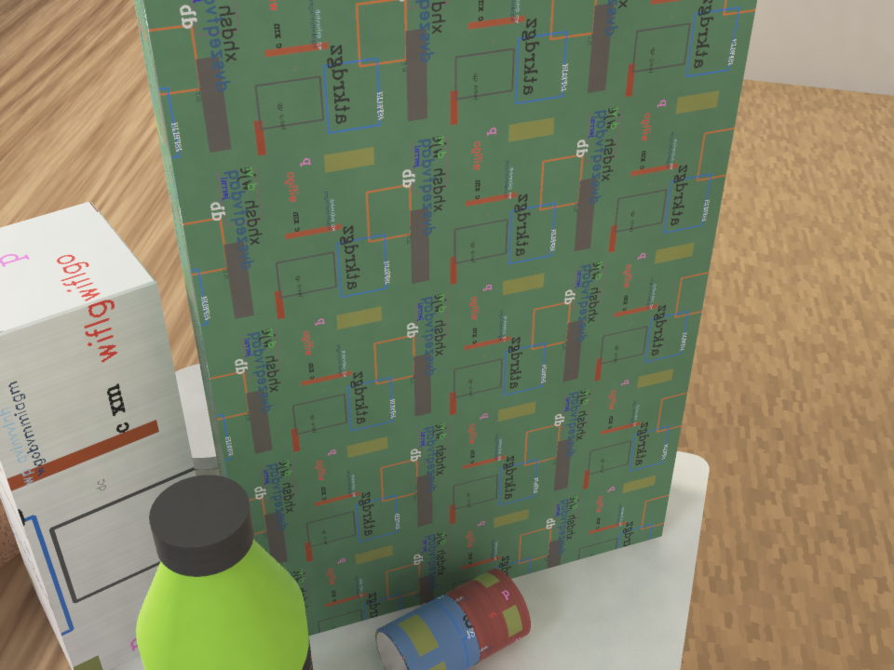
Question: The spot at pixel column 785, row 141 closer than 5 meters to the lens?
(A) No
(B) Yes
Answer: B

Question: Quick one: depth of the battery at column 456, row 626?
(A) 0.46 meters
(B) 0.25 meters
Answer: A

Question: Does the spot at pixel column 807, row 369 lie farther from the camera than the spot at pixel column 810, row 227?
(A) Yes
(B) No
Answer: B

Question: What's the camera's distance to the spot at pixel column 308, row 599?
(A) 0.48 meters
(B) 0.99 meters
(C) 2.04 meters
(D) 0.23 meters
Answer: A

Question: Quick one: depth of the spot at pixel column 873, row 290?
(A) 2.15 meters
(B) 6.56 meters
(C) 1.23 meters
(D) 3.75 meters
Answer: A

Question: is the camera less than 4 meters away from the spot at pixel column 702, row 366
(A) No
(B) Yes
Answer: B

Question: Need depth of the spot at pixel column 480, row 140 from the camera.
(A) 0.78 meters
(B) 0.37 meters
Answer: B

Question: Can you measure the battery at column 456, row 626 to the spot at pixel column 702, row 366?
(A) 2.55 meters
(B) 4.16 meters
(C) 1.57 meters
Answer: C

